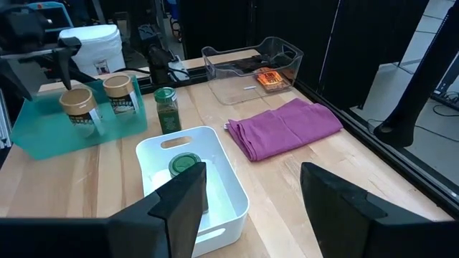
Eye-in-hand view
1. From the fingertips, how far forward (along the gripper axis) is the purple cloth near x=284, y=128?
Around 39.7 centimetres to go.
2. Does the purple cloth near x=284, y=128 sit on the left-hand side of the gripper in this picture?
No.
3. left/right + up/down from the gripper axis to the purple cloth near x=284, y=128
Move the gripper 11.0 centimetres to the right and 12.3 centimetres down.
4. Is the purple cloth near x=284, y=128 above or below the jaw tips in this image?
The purple cloth near x=284, y=128 appears above the jaw tips in the image.
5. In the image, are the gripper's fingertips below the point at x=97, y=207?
No.
